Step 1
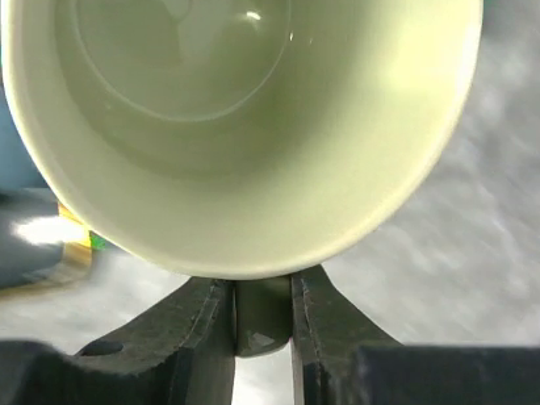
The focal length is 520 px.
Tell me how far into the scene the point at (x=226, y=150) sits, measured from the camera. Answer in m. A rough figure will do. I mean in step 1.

0.15

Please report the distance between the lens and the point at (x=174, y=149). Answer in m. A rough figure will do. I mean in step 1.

0.15

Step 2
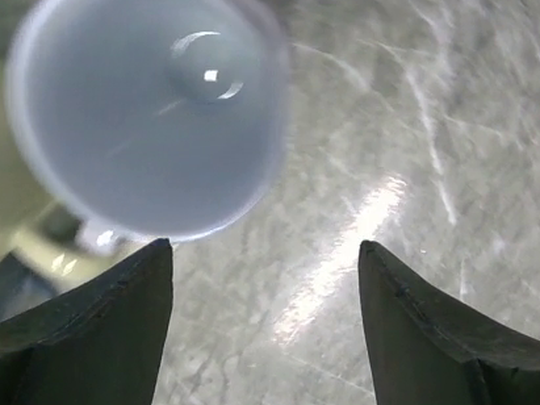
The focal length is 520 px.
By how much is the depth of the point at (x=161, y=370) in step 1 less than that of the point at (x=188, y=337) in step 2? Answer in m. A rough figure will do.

0.26

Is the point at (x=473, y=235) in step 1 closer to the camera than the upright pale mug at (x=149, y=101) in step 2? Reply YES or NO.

NO

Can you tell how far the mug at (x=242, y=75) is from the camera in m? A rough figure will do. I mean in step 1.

0.17

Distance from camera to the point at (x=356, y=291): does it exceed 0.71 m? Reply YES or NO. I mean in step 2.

NO

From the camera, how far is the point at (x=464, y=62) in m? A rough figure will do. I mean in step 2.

0.23

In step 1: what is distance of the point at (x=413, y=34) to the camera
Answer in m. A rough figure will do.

0.11

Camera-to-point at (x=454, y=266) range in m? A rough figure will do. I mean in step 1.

0.39

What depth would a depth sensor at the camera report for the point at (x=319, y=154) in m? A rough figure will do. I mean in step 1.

0.13

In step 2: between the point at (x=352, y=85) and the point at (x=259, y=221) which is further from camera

point at (x=259, y=221)

